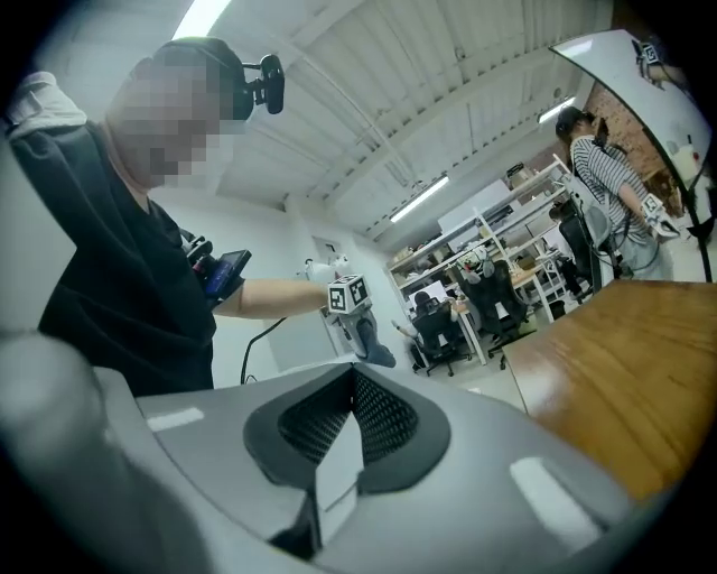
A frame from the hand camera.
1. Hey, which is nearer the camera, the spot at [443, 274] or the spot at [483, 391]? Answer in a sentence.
That's the spot at [483, 391].
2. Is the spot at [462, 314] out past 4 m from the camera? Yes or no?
no
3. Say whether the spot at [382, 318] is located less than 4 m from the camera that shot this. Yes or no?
yes
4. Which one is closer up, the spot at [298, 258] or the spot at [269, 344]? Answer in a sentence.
The nearer one is the spot at [269, 344].
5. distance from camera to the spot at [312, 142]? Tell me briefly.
About 1.40 m.
